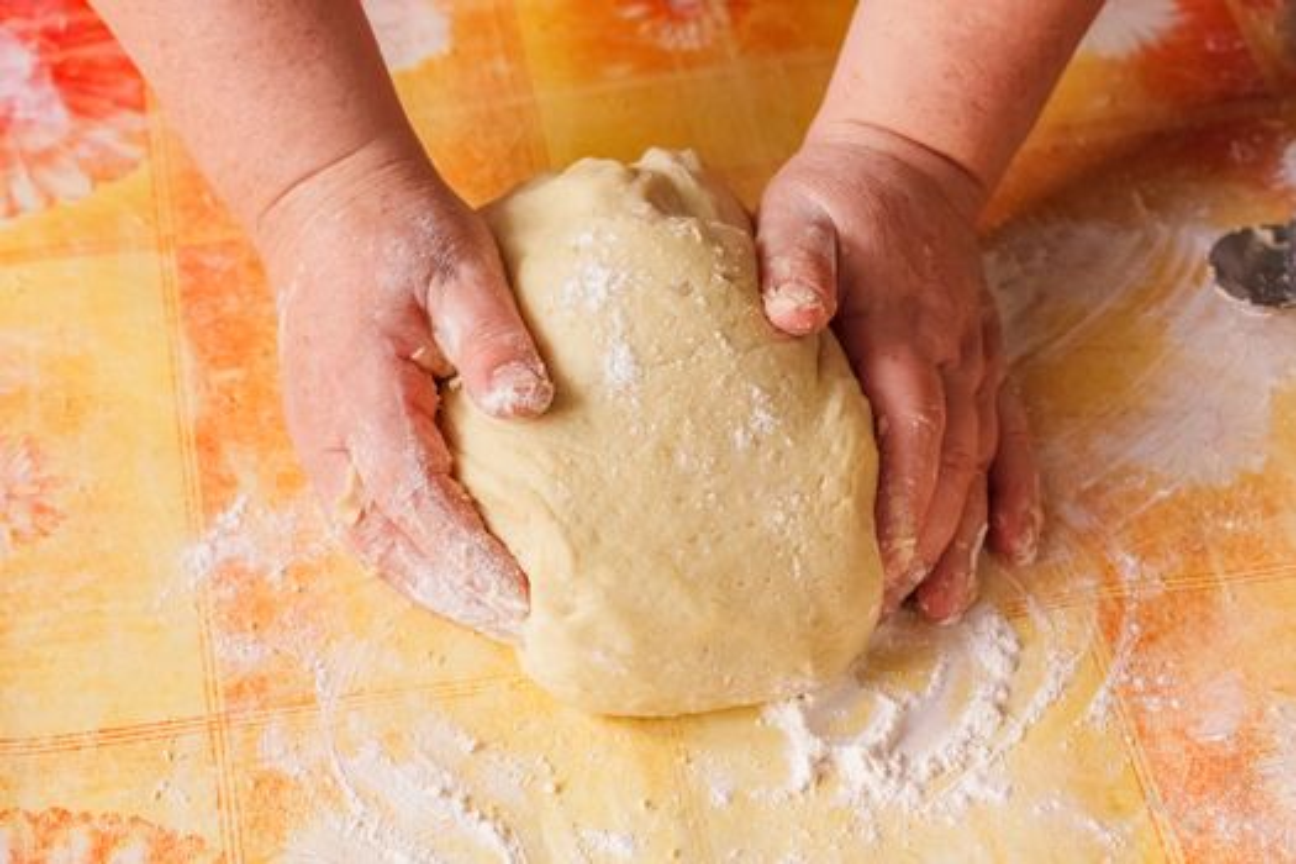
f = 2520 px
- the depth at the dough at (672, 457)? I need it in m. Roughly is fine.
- Close to 0.90 m.
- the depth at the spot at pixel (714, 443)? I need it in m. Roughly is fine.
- Close to 0.90 m.
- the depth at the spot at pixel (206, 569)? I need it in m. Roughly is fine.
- Close to 0.99 m.
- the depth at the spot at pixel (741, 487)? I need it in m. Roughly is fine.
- Close to 0.90 m.
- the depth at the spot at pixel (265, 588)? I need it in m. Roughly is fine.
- Close to 0.98 m.
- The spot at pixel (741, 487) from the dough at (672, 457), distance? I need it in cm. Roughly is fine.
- They're about 3 cm apart.
